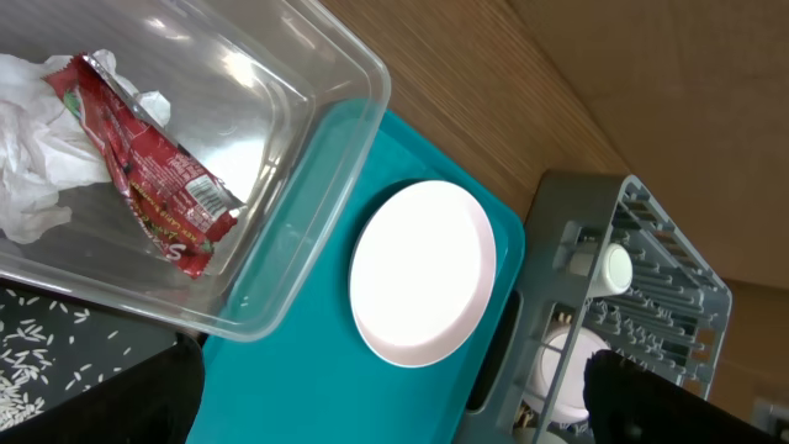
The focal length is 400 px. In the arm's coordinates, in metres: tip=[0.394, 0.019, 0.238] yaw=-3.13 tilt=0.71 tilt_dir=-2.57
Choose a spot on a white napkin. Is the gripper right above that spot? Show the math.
White napkin: pixel (51, 158)
Where the gripper would land: (206, 244)
Gap right in the picture ≈ -0.076 m
Gap up in the picture ≈ 0.055 m
Picture right, in the arm's axes = (cos(yaw), sin(yaw)) = (cos(-3.13), sin(-3.13)) = (-1.000, -0.012)
Picture up, in the arm's axes = (-sin(yaw), cos(yaw)) = (0.012, -1.000)
Move = gap right * picture right + gap up * picture up = -0.076 * (-1.000, -0.012) + 0.055 * (0.012, -1.000) = (0.077, -0.054) m
Target = tip + move = (0.394, 0.019) + (0.077, -0.054) = (0.471, -0.035) m
Length of the move = sqrt(0.077^2 + (-0.054)^2) = 0.094 m
Lined up (within 0.02 m)? 0.094 >= 0.02, so no
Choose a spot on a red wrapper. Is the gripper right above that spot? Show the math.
Red wrapper: pixel (176, 195)
Where the gripper would land: (206, 244)
Gap right in the picture ≈ -0.016 m
Gap up in the picture ≈ 0.033 m
Picture right, in the arm's axes = (cos(yaw), sin(yaw)) = (cos(-3.13), sin(-3.13)) = (-1.000, -0.012)
Picture up, in the arm's axes = (-sin(yaw), cos(yaw)) = (0.012, -1.000)
Move = gap right * picture right + gap up * picture up = -0.016 * (-1.000, -0.012) + 0.033 * (0.012, -1.000) = (0.016, -0.033) m
Target = tip + move = (0.394, 0.019) + (0.016, -0.033) = (0.410, -0.014) m
Length of the move = sqrt(0.016^2 + (-0.033)^2) = 0.037 m
Lined up (within 0.02 m)? 0.037 >= 0.02, so no
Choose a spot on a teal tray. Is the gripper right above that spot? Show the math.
Teal tray: pixel (302, 387)
Where the gripper would land: (206, 244)
Gap right in the picture ≈ 0.078 m
Gap up in the picture ≈ -0.138 m
Picture right, in the arm's axes = (cos(yaw), sin(yaw)) = (cos(-3.13), sin(-3.13)) = (-1.000, -0.012)
Picture up, in the arm's axes = (-sin(yaw), cos(yaw)) = (0.012, -1.000)
Move = gap right * picture right + gap up * picture up = 0.078 * (-1.000, -0.012) + (-0.138) * (0.012, -1.000) = (-0.080, 0.137) m
Target = tip + move = (0.394, 0.019) + (-0.080, 0.137) = (0.314, 0.156) m
Length of the move = sqrt((-0.080)^2 + 0.137^2) = 0.159 m
Lined up (within 0.02 m)? 0.159 >= 0.02, so no
